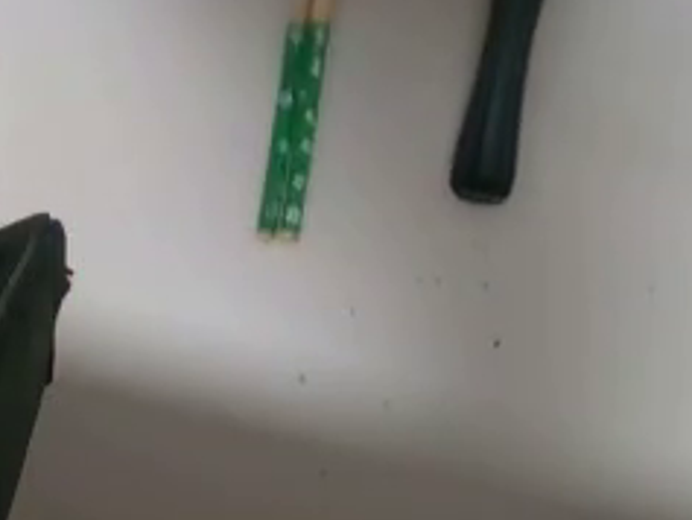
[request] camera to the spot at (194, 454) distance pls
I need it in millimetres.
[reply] The depth is 347 mm.
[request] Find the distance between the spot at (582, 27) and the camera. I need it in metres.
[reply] Maybe 0.336 m.
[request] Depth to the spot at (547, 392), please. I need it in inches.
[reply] 13.5 in or so.
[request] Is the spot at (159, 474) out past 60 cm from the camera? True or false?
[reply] false
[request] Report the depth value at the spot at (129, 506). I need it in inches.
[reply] Its depth is about 13.7 in.
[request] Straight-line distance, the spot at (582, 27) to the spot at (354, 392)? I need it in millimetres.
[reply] Close to 153 mm.
